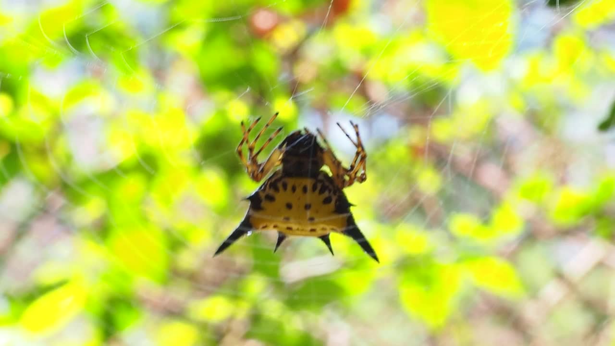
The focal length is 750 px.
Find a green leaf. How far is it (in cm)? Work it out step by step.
Position in the image: (430, 291)
Edge pixels: (419, 319), (443, 264)
Apparent span = sqrt((443 - 419)**2 + (319 - 264)**2) = 60 px
Real span ~ 3.0 cm
Depth = focal length * real span / apparent span = 750 * 3.0 / 60 = 37.5 cm
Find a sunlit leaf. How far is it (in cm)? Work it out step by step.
Position in the image: (54, 308)
Edge pixels: (24, 327), (85, 289)
Apparent span = sqrt((85 - 24)**2 + (327 - 289)**2) = 72 px
Real span ~ 3.4 cm
Depth = focal length * real span / apparent span = 750 * 3.4 / 72 = 35.4 cm
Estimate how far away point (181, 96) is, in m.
0.363
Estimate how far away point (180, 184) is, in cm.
38.0
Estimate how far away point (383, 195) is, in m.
0.425
